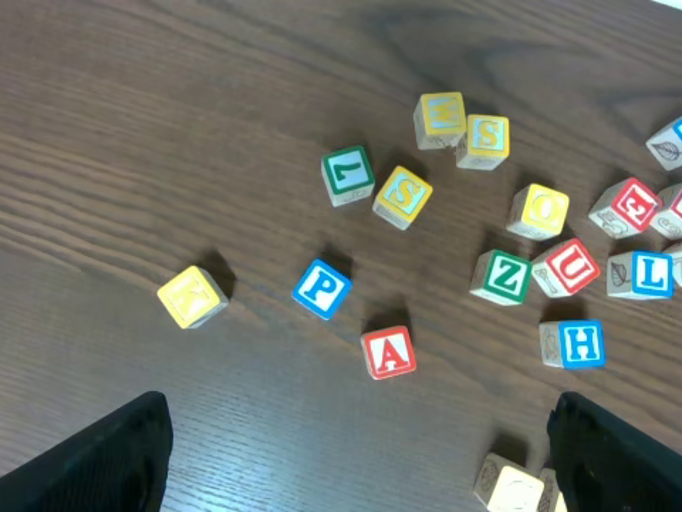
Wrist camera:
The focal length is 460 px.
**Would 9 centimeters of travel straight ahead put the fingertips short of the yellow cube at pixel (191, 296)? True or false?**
True.

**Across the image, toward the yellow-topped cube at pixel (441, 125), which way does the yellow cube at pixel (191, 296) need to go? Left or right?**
Right.

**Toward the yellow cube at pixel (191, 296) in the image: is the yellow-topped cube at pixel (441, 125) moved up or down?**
Down.

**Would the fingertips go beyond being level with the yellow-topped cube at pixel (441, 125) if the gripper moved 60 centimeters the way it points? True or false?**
True.

